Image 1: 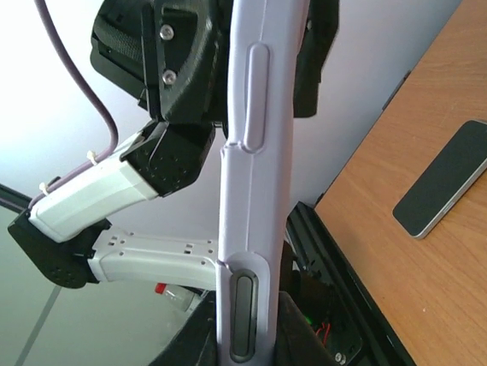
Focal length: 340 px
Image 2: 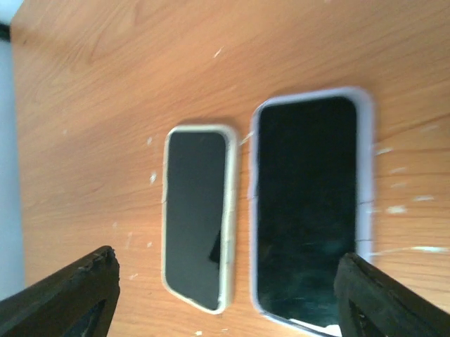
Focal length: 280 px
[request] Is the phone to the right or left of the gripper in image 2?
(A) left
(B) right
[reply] (B) right
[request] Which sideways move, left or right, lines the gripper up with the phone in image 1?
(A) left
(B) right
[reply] (B) right
